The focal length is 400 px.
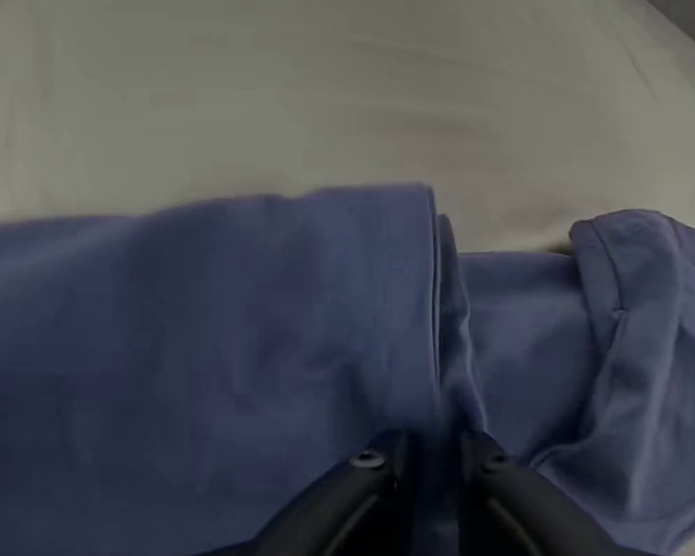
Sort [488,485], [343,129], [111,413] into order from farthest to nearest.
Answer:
[343,129]
[111,413]
[488,485]

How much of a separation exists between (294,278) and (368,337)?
2.8 centimetres

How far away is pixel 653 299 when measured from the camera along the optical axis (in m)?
0.131

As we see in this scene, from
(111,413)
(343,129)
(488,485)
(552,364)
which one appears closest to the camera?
(488,485)

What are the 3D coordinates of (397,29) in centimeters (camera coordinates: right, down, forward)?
(2.6, -16.3, 22.8)

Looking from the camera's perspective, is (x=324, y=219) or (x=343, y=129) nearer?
(x=324, y=219)

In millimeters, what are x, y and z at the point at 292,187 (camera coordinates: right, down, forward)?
(-23, -36, 157)

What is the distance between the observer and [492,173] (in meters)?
0.193

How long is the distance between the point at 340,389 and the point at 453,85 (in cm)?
19.1

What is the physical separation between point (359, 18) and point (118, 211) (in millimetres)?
188

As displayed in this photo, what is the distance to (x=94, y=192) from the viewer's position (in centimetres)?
13.3

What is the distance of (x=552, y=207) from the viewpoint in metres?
0.196

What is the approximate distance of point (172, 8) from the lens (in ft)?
0.606

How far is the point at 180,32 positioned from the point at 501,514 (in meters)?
0.240

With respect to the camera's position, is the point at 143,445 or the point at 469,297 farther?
the point at 469,297

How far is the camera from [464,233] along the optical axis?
0.560 feet

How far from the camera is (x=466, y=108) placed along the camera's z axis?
21.1 cm

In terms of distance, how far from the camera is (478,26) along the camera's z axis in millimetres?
264

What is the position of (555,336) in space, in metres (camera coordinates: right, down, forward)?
(0.077, 0.023, 0.135)

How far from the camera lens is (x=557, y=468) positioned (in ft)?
0.383

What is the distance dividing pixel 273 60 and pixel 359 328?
14.9 centimetres

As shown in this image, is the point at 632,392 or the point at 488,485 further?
the point at 632,392

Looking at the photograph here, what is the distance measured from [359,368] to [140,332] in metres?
0.067
